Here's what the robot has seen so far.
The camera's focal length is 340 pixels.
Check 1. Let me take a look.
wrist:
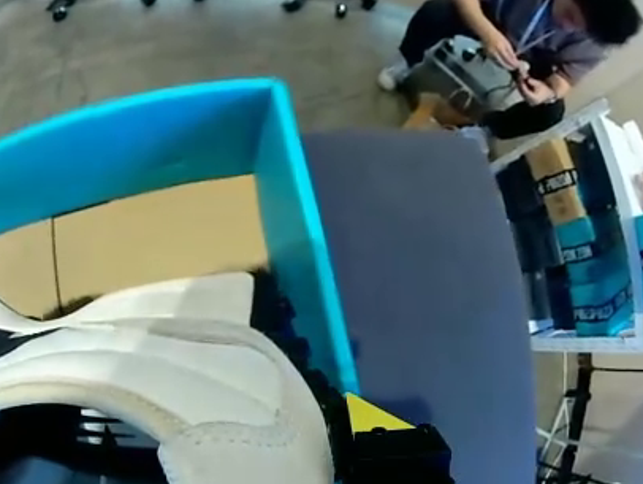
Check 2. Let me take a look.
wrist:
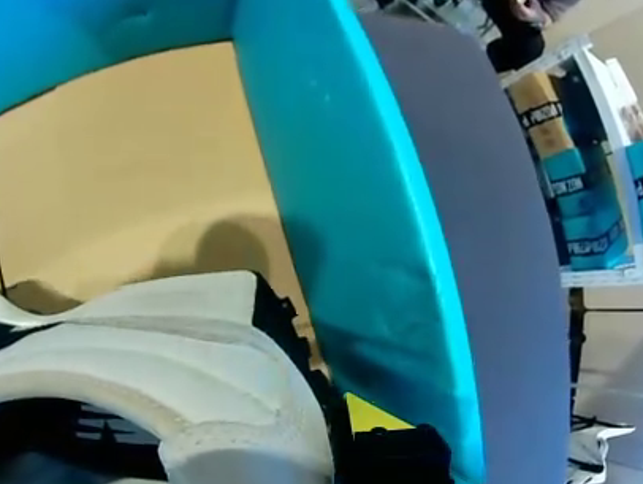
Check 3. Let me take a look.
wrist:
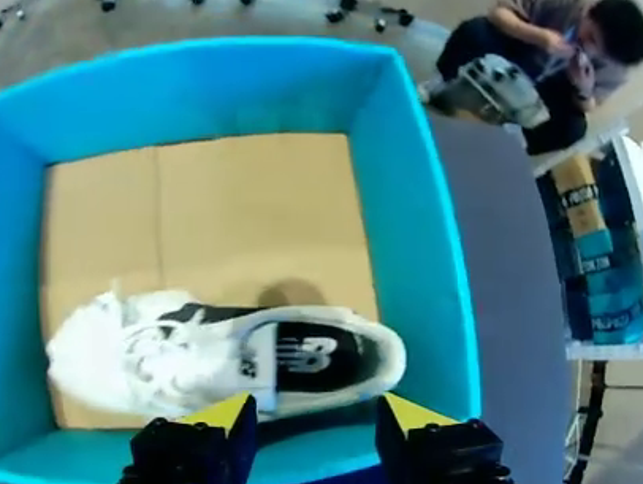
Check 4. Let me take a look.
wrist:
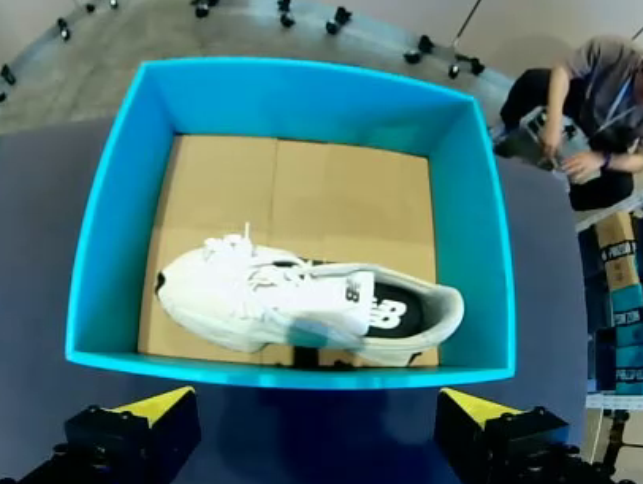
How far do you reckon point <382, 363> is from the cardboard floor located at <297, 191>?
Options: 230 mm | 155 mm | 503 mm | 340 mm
230 mm
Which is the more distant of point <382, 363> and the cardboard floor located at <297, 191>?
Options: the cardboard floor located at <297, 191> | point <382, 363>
the cardboard floor located at <297, 191>
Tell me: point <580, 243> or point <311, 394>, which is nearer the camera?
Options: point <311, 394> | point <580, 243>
point <311, 394>
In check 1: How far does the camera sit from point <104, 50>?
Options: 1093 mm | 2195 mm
1093 mm
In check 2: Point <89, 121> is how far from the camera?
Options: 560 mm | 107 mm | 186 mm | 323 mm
186 mm
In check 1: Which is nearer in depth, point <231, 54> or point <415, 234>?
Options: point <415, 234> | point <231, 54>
point <415, 234>
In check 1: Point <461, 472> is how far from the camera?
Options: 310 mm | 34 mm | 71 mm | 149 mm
310 mm
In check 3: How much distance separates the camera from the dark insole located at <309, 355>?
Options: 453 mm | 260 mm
260 mm
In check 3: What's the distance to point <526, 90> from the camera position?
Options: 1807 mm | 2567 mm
1807 mm
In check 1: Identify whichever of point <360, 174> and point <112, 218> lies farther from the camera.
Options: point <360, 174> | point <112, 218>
point <360, 174>
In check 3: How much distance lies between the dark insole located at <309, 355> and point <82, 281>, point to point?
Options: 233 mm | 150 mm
233 mm
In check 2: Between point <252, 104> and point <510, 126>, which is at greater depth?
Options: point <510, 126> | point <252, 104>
point <510, 126>
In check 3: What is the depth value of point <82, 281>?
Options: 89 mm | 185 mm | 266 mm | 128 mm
266 mm
